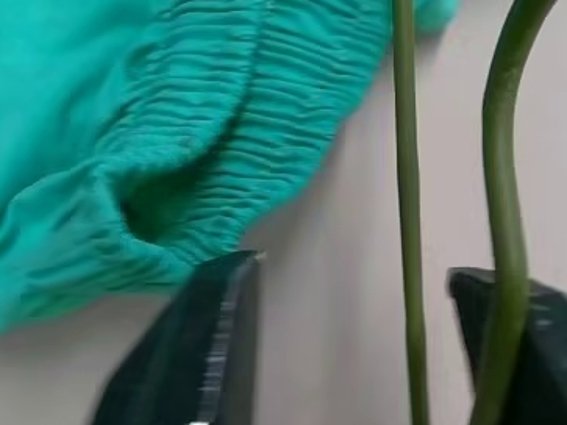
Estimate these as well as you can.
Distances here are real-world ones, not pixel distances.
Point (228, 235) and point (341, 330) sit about 43 millimeters from each other.
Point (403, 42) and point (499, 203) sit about 84 millimeters from each other.
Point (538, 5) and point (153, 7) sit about 97 millimeters from each other.
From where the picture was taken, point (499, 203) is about 69 millimeters away.
